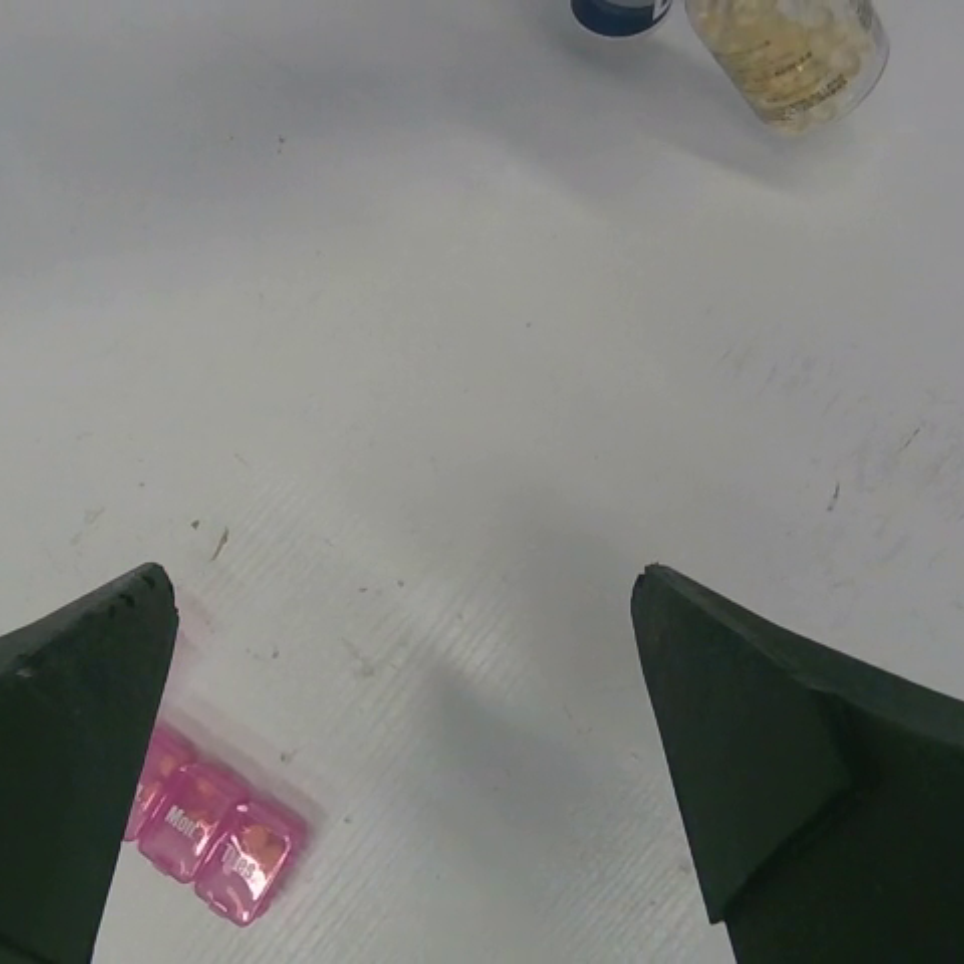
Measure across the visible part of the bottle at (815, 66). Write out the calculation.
Real size ≈ 6.7 cm
Edges: (721, 66), (884, 66)
Size in the image = 884 − 721 = 163 px
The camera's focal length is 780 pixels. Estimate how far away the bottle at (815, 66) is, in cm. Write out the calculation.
Distance = focal length × real size ÷ size in the image = 780 × 6.7 ÷ 163 = 32.1 cm
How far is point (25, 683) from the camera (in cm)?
9.2
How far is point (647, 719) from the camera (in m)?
0.310
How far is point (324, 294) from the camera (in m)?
0.383
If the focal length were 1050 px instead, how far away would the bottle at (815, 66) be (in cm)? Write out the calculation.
Distance = focal length × real size ÷ size in the image = 1050 × 6.7 ÷ 163 = 43.2 cm
